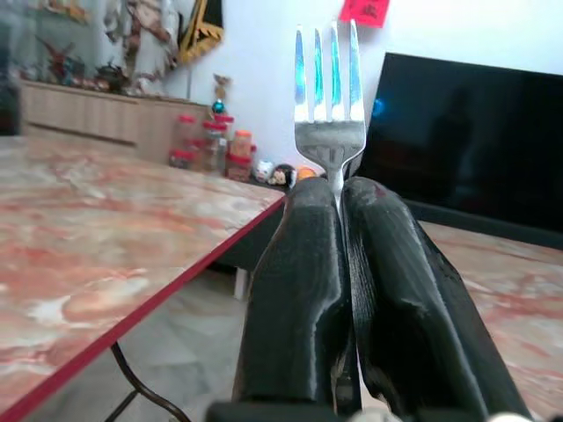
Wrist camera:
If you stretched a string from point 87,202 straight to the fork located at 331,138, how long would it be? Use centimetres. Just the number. 58.1
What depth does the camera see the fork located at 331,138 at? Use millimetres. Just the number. 112
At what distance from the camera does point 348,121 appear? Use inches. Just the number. 4.5
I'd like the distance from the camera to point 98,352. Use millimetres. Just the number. 276
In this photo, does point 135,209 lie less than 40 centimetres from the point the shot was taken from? No.
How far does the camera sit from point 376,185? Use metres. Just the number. 0.086
